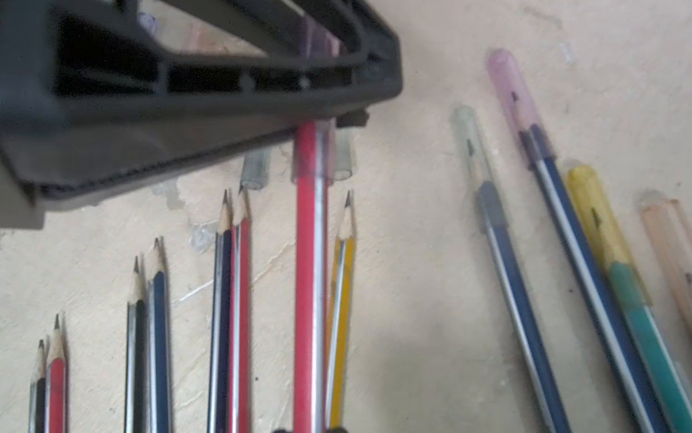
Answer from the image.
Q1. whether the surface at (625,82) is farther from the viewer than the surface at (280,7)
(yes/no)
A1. yes

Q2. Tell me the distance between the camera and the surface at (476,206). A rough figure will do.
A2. 151 millimetres or so.

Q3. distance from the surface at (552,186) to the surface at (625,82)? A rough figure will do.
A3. Roughly 53 millimetres in a straight line.

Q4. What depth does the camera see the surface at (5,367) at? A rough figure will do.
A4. Maybe 160 millimetres.

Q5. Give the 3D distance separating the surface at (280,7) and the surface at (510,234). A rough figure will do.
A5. I get 107 millimetres.

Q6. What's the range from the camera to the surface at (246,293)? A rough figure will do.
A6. 152 millimetres or so.

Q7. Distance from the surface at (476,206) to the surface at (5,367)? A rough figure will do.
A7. Around 213 millimetres.

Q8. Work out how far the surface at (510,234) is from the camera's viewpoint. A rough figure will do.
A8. It's roughly 150 millimetres from the lens.

